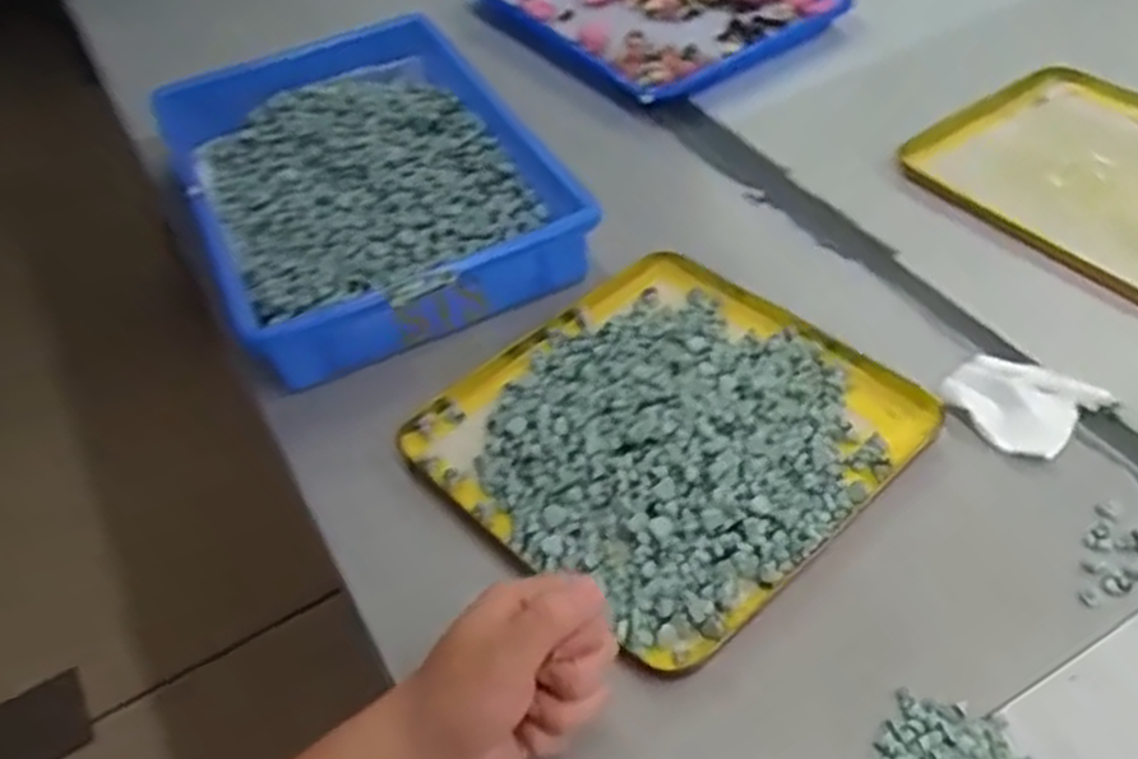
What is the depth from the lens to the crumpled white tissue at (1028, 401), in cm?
58.4
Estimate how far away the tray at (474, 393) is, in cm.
59.2
